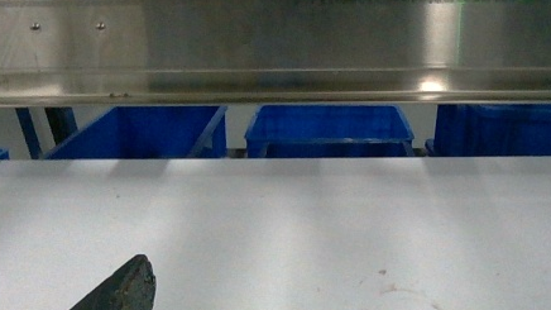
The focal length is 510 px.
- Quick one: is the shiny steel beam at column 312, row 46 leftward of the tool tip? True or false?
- true
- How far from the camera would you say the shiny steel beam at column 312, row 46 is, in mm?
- about 449 mm
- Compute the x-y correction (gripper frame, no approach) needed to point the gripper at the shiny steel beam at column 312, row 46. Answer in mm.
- left by 16 mm, down by 73 mm
